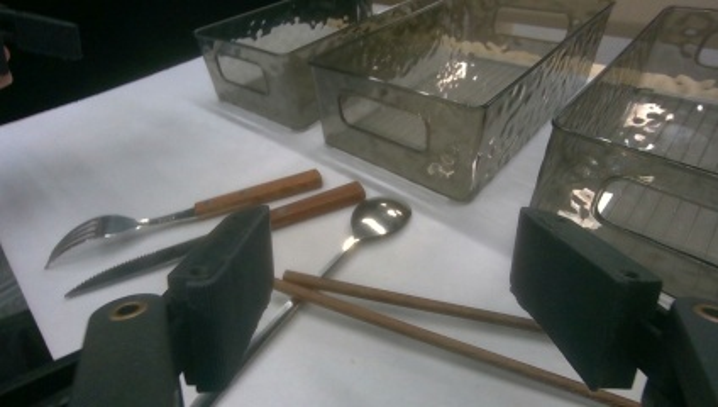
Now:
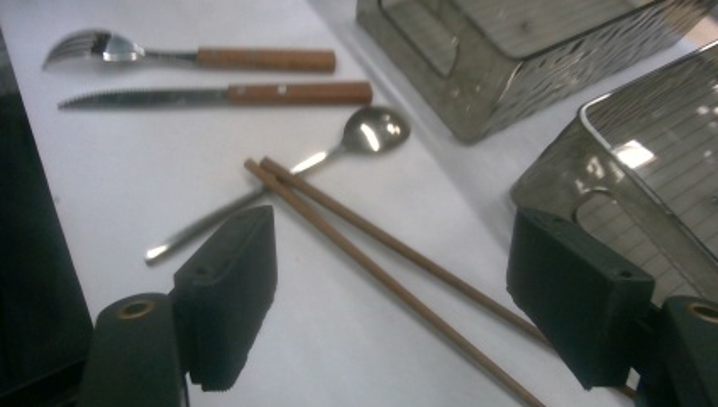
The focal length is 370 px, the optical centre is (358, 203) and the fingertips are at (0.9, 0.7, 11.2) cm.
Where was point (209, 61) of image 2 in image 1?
[207, 212]
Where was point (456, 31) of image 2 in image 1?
[418, 111]
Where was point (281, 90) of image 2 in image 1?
[281, 212]
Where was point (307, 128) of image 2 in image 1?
[316, 236]
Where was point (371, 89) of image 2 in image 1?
[361, 186]
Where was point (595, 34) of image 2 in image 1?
[528, 77]
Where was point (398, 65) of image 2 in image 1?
[376, 163]
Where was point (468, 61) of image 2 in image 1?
[439, 130]
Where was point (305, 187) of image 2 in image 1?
[334, 284]
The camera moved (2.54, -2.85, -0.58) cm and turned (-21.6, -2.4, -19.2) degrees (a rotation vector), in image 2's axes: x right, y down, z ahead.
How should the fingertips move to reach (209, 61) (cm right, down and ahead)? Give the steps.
Match in image 1: (207, 212)
Lens distortion: small
Corrected for the turn = (207, 212) rotated by (21.6, 2.4, 19.2) degrees = (242, 17)
Shift in y = 17 - 61 = -44 px
Pixels from centre = 17 - 203 = -186 px
Depth = (focal length · move down - pixels from centre · move ahead) / shift = (370 · (-2.85) - (-186) · (-0.58)) / (-44) = (-1054.5 - 107.88) / (-44) = -1162.38 / (-44) = 26.4 cm
Right of the camera ≈ -10.8 cm
Down from the camera ≈ -10.2 cm
Offset = (right, down, depth) - fingertips = (-10.8, -10.2, 26.4) - (0.9, 0.7, 11.2) = (-11.7, -10.9, 15.2) cm
Is that point where the fingertips would close? no
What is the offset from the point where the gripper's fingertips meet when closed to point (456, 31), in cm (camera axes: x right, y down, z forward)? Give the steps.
Match in image 1: (418, 111)
Lens distortion: small
Corrected for the turn = (418, 111) rotated by (21.6, 2.4, 19.2) degrees = (504, -25)
Shift in y = -25 - 31 = -56 px
Pixels from centre = -25 - 203 = -228 px
Depth = (focal length · move down - pixels from centre · move ahead) / shift = (370 · (-2.85) - (-228) · (-0.58)) / (-56) = (-1054.5 - 132.24) / (-56) = -1186.74 / (-56) = 21.2 cm
Right of the camera = (x - centre x) · depth / focal length = (456 - 358) · 21.2 / 370 = 5.6 cm
Down from the camera = (y - centre y) · depth / focal length = (31 - 203) · 21.2 / 370 = -9.9 cm
Offset = (right, down, depth) - fingertips = (5.6, -9.9, 21.2) - (0.9, 0.7, 11.2) = (4.7, -10.6, 10.0) cm
Is that point where the fingertips would close? no
